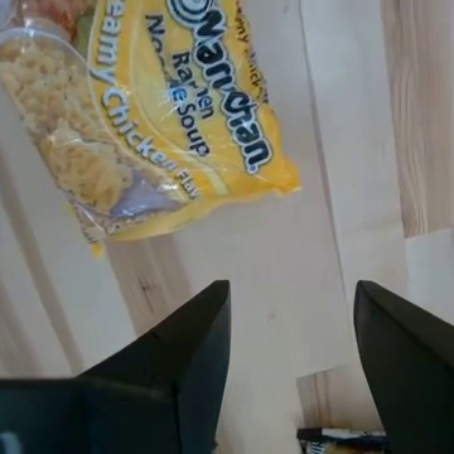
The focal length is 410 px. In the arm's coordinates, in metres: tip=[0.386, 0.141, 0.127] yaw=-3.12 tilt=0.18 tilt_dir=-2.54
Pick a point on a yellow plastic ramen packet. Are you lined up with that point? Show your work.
Yellow plastic ramen packet: pixel (131, 77)
Going straight down, the gripper lands at: (244, 204)
Gap right in the picture ≈ -0.050 m
Gap up in the picture ≈ 0.063 m
Picture right, in the arm's axes = (cos(yaw), sin(yaw)) = (cos(-3.12), sin(-3.12)) = (-1.000, -0.022)
Picture up, in the arm's axes = (-sin(yaw), cos(yaw)) = (0.022, -1.000)
Move = gap right · picture right + gap up · picture up = -0.050 · (-1.000, -0.022) + 0.063 · (0.022, -1.000) = (0.051, -0.062) m
New position = tip + move = (0.386, 0.141) + (0.051, -0.062) = (0.437, 0.079) m
Length of the move = √(0.051² + (-0.062)²) = 0.080 m
Lined up (within 0.02 m)? 0.080 ≥ 0.02, so no
